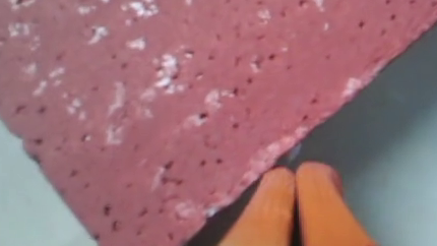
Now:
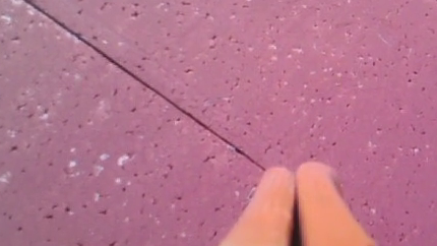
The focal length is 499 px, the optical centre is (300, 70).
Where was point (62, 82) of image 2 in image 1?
out of view
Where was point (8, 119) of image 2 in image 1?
out of view
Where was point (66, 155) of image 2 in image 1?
out of view
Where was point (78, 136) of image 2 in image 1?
out of view
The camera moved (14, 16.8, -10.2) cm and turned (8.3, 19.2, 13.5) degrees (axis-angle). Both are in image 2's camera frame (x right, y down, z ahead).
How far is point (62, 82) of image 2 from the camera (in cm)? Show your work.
Same point in image 1: out of view, so can't triangulate
Depth by eye ≈ 19.0 cm
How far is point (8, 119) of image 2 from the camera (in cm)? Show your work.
Same point in image 1: out of view, so can't triangulate
Depth by eye ≈ 18.1 cm
